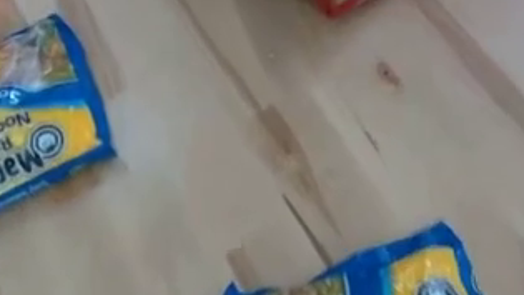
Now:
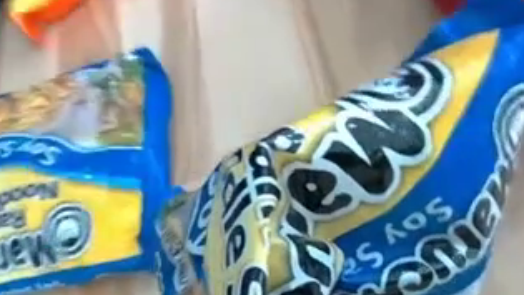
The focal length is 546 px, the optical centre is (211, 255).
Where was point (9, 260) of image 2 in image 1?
[5, 175]
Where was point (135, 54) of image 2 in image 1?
[49, 19]
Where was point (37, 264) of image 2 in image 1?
[28, 170]
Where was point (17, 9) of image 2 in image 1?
out of view
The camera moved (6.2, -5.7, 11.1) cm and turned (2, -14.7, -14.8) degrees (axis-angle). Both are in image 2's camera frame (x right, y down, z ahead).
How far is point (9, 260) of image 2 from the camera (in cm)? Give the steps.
Match in image 1: (5, 175)
Lens distortion: small
Corrected for the turn = (5, 175) rotated by (-2, 14.7, 14.8) degrees = (176, 169)
Parallax in x = 176 - 9 = 167 px
Pixels from centre = 176 - 211 = -35 px
Depth = (focal length * move right - pixels from centre * move ahead) / parallax = (546 * 6.2 - (-35) * 11.1) / 167 = (3385.2 - (-388.5)) / 167 = 3773.7 / 167 = 22.6 cm
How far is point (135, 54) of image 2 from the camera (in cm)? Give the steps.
Match in image 1: (49, 19)
Lens distortion: small
Corrected for the turn = (49, 19) rotated by (-2, 14.7, 14.8) degrees = (253, 33)
Parallax in x = 253 - 135 = 118 px
Pixels from centre = 253 - 211 = 42 px
Depth = (focal length * move right - pixels from centre * move ahead) / parallax = (546 * 6.2 - 42 * 11.1) / 118 = (3385.2 - 466.2) / 118 = 2919 / 118 = 24.7 cm
